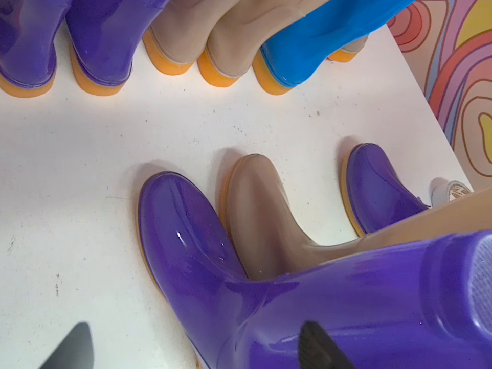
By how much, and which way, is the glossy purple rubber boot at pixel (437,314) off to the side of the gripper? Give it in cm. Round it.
9 centimetres to the right
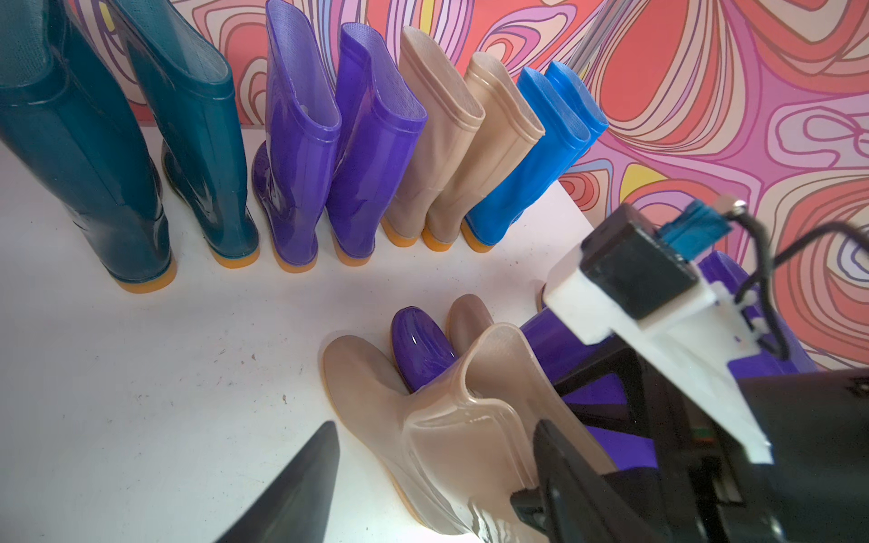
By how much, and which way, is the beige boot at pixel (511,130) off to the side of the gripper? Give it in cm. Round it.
10 centimetres to the right
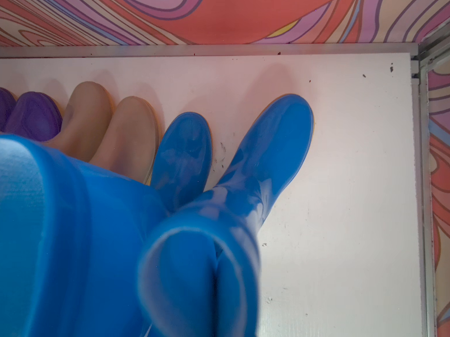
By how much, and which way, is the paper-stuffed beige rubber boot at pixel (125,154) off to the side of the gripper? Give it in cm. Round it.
14 centimetres to the left
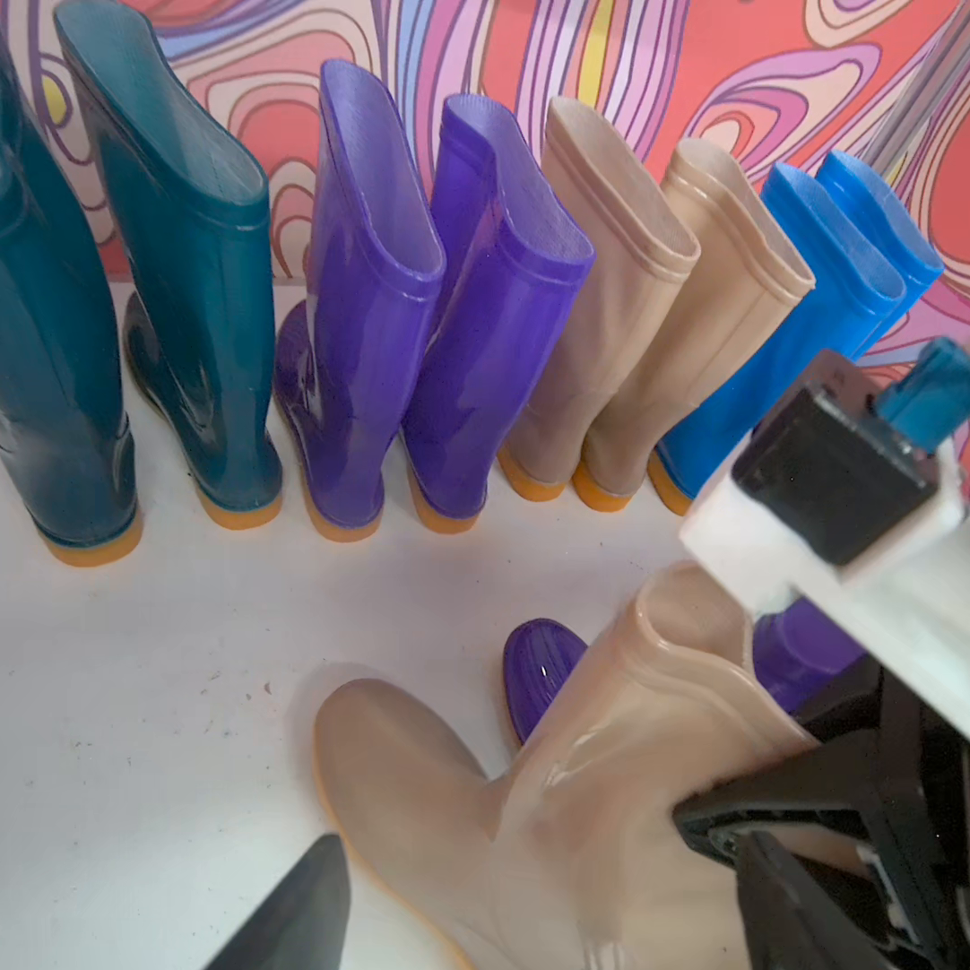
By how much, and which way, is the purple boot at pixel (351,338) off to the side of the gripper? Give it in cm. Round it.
10 centimetres to the left
